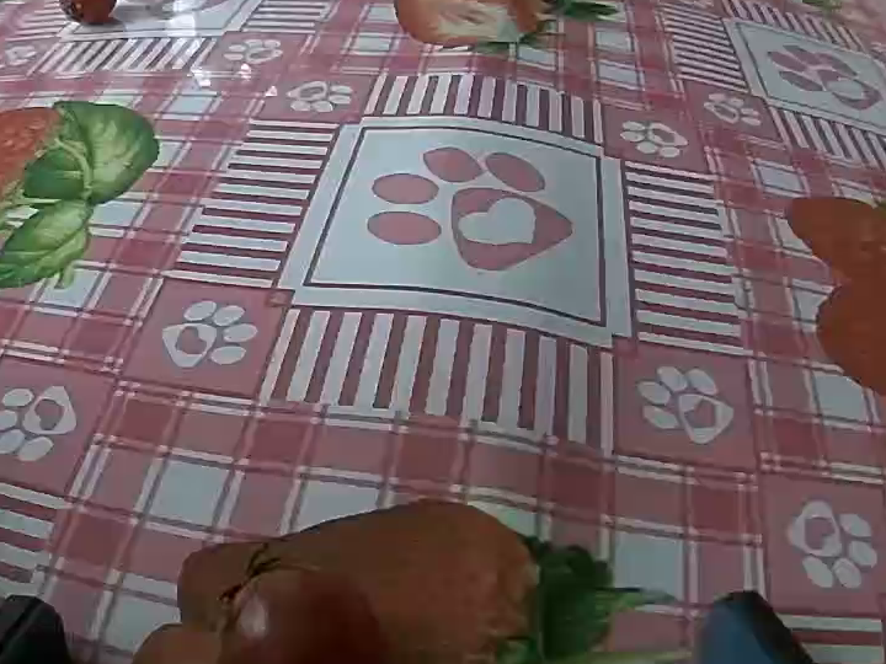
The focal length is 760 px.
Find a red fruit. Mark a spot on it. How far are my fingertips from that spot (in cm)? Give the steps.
Where the fingertips would meet: pixel (386, 599), depth: about 12.9 cm
Red fruit: pixel (307, 663), depth: about 9.4 cm
Ahead = object depth - fingertip depth = 9.4 - 12.9 = -3.5 cm
Right of the fingertips: about -1.1 cm
Down from the fingertips: about -0.1 cm
Distance = sqrt(ahead^2 + right^2 + down^2) = sqrt((-3.5)^2 + (-1.1)^2 + (-0.1)^2) = 3.7 cm
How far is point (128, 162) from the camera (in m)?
0.19
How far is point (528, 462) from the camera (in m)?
0.13
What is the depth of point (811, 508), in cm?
12.6
